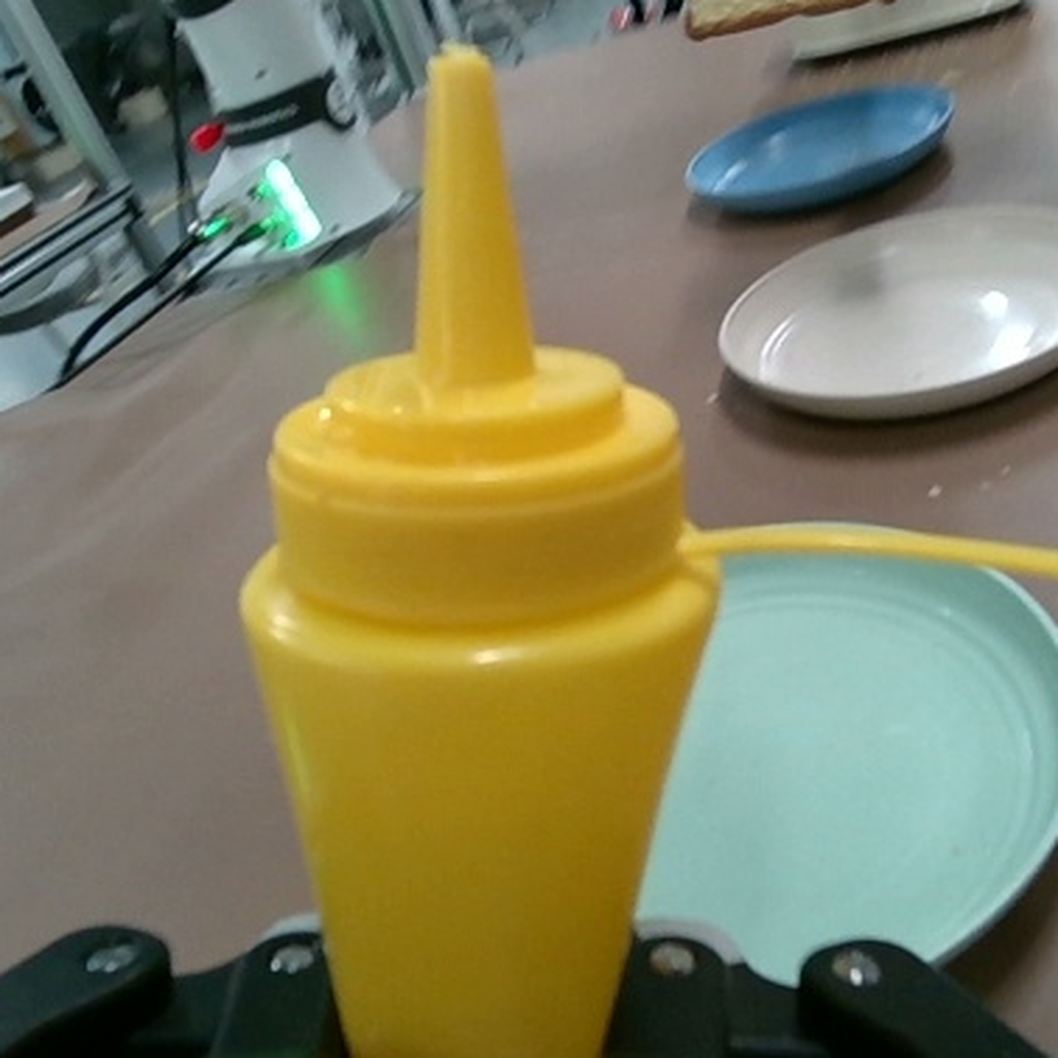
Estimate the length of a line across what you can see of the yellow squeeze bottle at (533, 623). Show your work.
Real size ≈ 3.9 cm
Edge pixels: (257, 567), (698, 657)
Size in the image = sqrt((698 - 257)^2 + (657 - 567)^2) = 450 px
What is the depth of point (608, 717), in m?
0.088
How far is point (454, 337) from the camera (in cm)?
9.3
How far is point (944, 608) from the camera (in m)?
0.369
